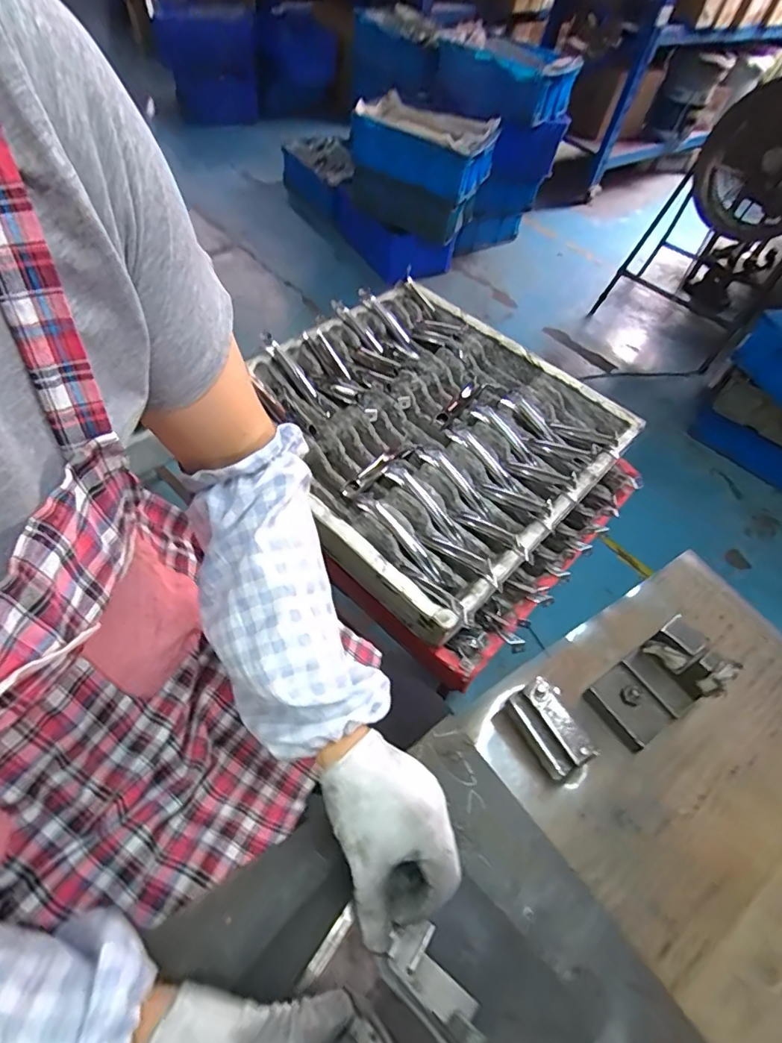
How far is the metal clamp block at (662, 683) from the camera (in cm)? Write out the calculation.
Endpoints: (609, 726), (709, 644)
Real span ≈ 11.4 cm
Apparent span = √((709 − 609)² + (726 − 644)²) = 129 px
Focal length ≈ 520 px
Depth = focal length × real span / apparent span = 520 × 11.4 / 129 = 46.0 cm
